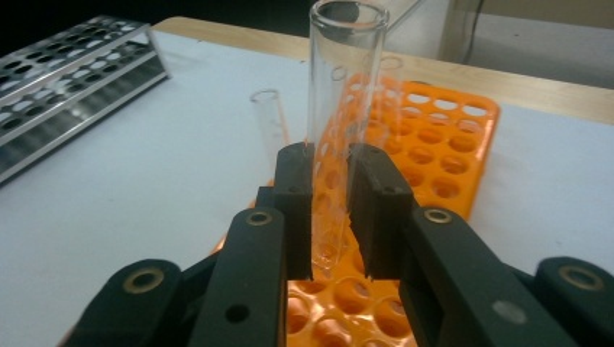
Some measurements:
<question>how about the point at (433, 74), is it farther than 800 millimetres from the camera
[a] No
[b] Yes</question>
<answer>[a]</answer>
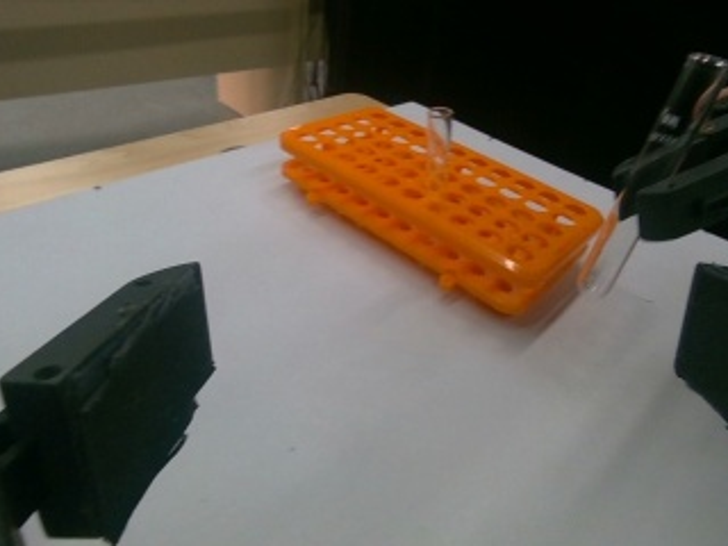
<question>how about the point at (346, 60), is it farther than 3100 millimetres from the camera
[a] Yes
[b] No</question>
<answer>[b]</answer>
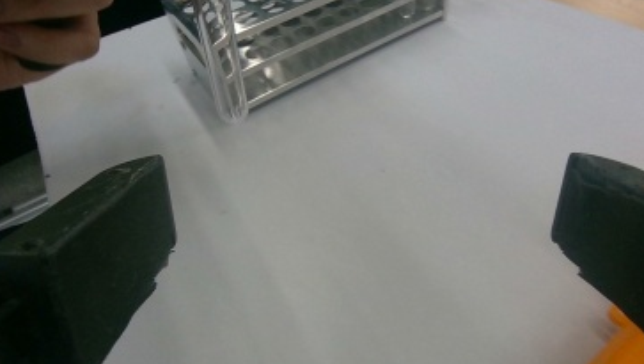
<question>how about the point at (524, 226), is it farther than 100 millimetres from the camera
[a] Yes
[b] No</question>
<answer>[a]</answer>
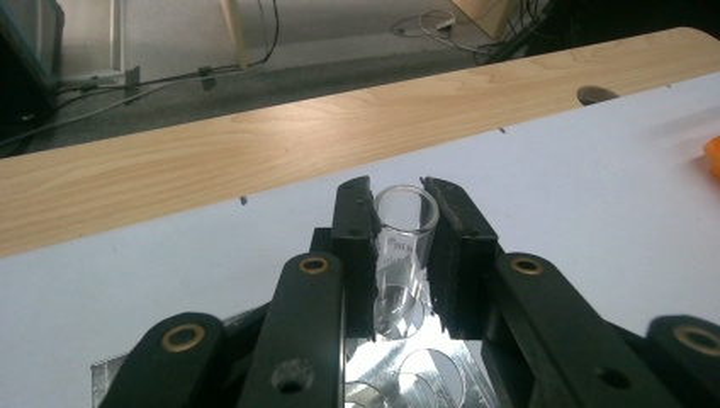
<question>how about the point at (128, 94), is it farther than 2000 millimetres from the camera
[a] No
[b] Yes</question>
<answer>[a]</answer>
